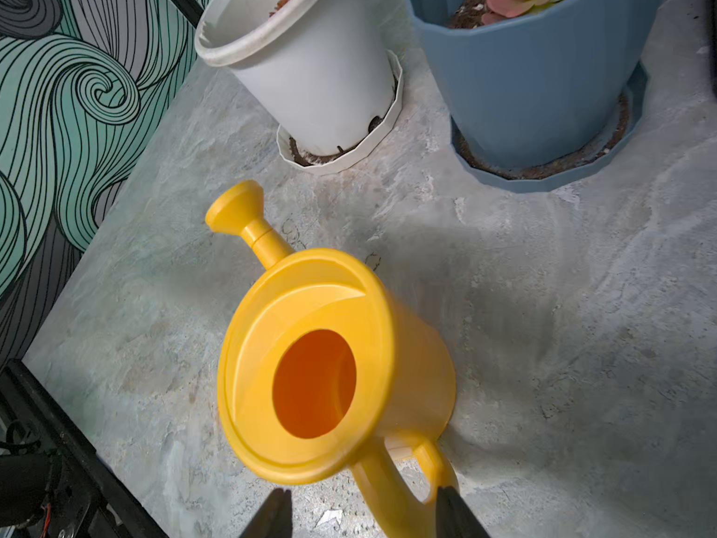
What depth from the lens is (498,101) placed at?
178mm

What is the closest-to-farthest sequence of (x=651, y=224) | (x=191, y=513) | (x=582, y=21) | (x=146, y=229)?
(x=582, y=21), (x=651, y=224), (x=191, y=513), (x=146, y=229)

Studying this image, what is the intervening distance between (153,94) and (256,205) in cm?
64.7

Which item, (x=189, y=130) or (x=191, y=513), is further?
(x=189, y=130)

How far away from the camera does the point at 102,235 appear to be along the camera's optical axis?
1.675ft

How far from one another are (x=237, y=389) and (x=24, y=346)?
639 millimetres

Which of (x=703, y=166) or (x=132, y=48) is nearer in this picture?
(x=703, y=166)

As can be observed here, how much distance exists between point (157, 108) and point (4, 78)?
0.207 m

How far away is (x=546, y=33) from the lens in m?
0.132

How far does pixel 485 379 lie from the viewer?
206mm

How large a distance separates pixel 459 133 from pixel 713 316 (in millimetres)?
187

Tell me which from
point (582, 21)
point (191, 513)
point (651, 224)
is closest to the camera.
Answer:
point (582, 21)

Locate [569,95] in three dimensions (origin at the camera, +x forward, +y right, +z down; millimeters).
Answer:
(168, 114, -88)

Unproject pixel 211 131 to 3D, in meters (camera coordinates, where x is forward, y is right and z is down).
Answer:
(0.429, -0.201, -0.176)

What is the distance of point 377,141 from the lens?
290 mm

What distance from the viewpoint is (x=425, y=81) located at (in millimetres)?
282

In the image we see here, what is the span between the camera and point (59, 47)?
512 mm

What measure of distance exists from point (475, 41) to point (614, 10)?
0.176 ft

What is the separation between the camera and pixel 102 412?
0.384m

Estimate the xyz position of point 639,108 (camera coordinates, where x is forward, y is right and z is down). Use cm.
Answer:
(19.8, 17.9, -9.6)

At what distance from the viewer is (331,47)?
247 mm

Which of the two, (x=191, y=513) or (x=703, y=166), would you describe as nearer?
(x=703, y=166)

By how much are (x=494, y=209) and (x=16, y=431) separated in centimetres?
62.2
